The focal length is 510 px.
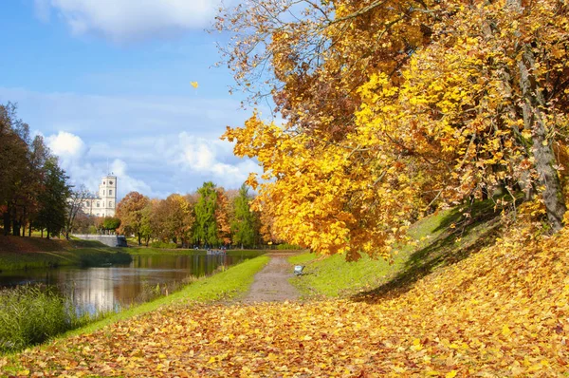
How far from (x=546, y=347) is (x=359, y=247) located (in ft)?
19.0

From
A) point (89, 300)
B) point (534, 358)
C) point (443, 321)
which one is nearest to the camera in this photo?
point (534, 358)

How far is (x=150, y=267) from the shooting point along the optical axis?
4706 cm

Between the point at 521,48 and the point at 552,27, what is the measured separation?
0.66 m

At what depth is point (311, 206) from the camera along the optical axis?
10062 mm

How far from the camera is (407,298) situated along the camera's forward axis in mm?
12414

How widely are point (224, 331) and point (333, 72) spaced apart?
24.8ft

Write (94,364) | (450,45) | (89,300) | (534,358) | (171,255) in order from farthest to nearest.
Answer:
(171,255) → (89,300) → (450,45) → (94,364) → (534,358)

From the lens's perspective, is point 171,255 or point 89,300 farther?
point 171,255

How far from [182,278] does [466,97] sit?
1074 inches

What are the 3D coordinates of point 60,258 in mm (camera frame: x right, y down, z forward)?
(-20958, 6513, 47656)

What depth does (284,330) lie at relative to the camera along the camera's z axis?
9.58m

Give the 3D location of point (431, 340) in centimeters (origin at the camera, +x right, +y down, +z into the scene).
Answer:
(213, 220, 741)

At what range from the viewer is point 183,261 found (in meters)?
57.1

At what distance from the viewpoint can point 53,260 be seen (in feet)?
151

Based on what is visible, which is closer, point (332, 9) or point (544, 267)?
point (544, 267)

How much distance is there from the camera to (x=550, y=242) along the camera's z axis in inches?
390

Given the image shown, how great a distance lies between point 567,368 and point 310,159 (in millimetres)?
6166

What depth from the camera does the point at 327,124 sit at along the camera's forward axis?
13484 millimetres

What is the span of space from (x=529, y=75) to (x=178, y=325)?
8.44 m

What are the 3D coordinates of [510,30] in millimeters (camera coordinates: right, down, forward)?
(3946, -2755, 8898)

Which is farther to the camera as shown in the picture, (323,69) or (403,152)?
(323,69)

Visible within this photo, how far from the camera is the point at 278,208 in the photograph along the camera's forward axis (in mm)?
10547
